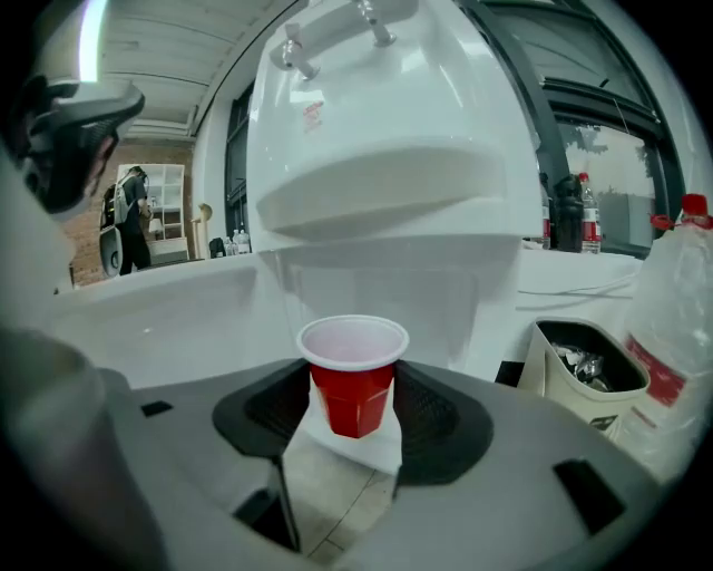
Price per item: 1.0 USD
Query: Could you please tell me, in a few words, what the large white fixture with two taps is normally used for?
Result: Washing hands
Query: Is the small red cup located at (353, 374) more in the foreground than the point at (280, 289)? (Y/N)
Result: Y.
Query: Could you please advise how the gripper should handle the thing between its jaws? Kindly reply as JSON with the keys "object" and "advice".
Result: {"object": "red cup", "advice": "Hold it gently by the sides so it is not crushed, and keep it upright."}
Query: Tell me the distance from the viewpoint to the point at (484, 220). Measure in centimeters.
Result: 8.9cm.
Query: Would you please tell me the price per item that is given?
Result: The price given is 1.0 USD per item.
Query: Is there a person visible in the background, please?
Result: Yes, a person in dark clothing is standing in the background on the left.
